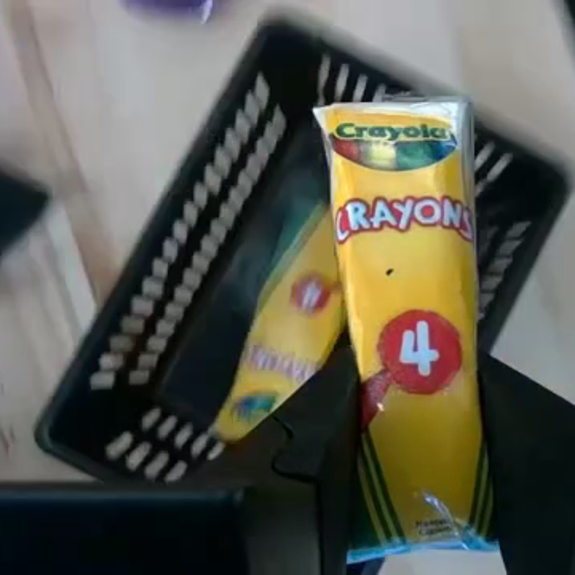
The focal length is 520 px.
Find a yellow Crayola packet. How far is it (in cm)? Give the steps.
Location: (396, 142)
Edge pixels: (351, 330), (475, 320)
Span in the image = sqrt((475 - 351)^2 + (330 - 320)^2) = 124 px
Physical span ≈ 2.3 cm
Depth = focal length * physical span / span in the image = 520 * 2.3 / 124 = 9.6 cm
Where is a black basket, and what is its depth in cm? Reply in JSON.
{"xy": [165, 336], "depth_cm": 18.7}
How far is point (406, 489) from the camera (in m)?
0.088
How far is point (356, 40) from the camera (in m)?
0.221
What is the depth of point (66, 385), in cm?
15.4
